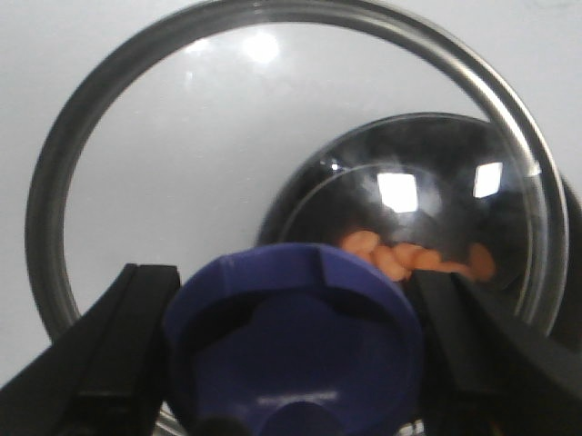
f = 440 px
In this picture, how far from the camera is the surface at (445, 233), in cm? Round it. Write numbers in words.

Twenty-nine centimetres.

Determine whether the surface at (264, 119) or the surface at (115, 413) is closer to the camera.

The surface at (115, 413).

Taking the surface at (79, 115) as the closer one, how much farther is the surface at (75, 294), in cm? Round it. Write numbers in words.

Fifteen centimetres.

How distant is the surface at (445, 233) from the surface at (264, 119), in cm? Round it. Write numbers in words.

Fourteen centimetres.

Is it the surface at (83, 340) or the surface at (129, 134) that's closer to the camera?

The surface at (83, 340).

